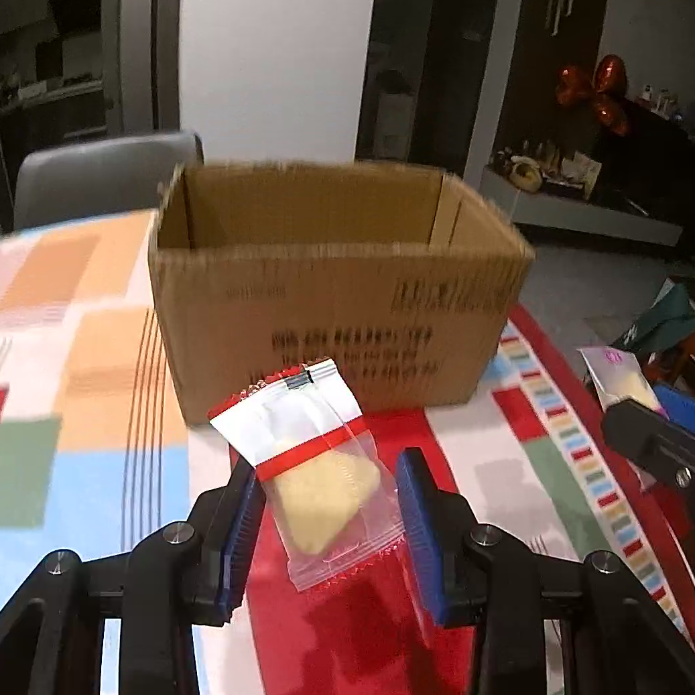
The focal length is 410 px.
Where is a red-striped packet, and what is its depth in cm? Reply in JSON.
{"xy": [301, 428], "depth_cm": 11.4}
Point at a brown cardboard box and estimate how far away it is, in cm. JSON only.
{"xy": [390, 271], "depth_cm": 22.2}
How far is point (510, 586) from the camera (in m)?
0.062
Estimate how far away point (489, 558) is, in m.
0.070
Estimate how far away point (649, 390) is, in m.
0.127
